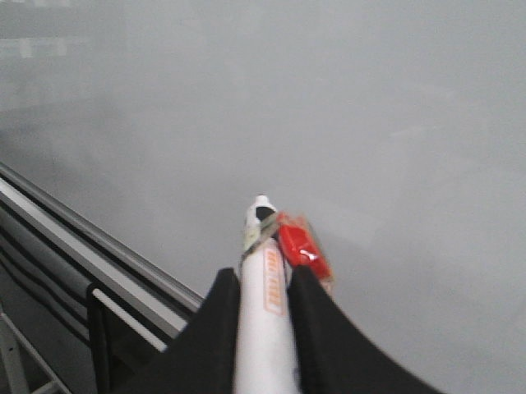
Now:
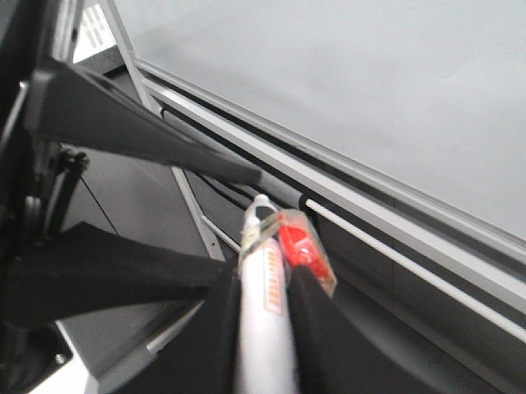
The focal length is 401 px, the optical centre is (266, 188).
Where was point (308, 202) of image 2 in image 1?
[95, 291]
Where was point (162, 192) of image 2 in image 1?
out of view
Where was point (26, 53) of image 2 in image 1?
out of view
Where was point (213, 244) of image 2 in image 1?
[11, 349]
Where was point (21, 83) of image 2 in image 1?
out of view
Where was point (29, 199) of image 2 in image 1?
out of view
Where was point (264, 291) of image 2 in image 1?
moved
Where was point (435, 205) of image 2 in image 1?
[180, 289]
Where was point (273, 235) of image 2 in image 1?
moved
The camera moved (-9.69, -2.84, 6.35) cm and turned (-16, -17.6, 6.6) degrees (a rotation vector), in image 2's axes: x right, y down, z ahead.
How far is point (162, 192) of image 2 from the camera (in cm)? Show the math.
Same point in image 1: out of view, so can't triangulate
Depth by eye ≈ 97.7 cm
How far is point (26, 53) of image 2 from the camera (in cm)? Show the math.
Same point in image 1: out of view, so can't triangulate
Depth by eye ≈ 12.4 cm
